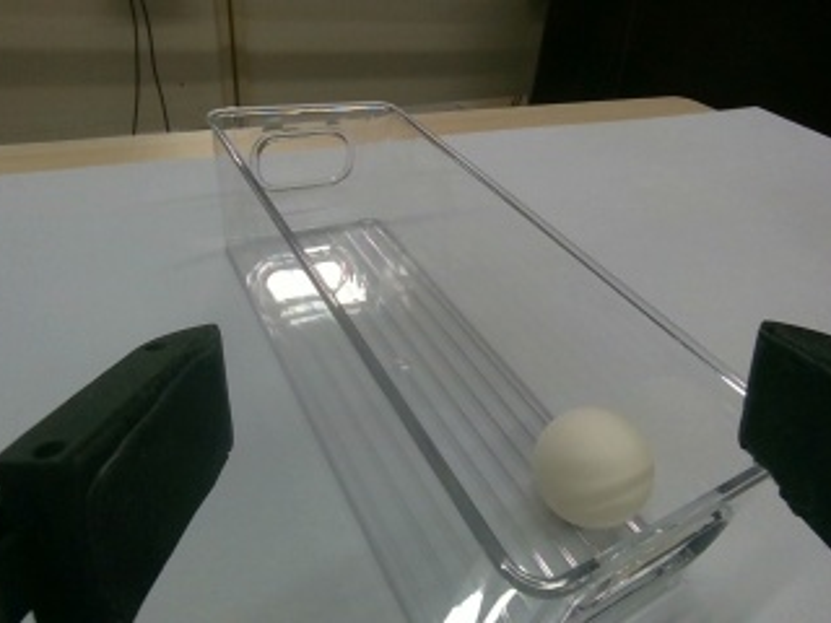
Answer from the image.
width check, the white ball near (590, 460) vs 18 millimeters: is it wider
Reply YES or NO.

YES

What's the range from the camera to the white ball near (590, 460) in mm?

180 millimeters

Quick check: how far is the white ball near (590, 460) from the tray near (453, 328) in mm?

115 millimeters

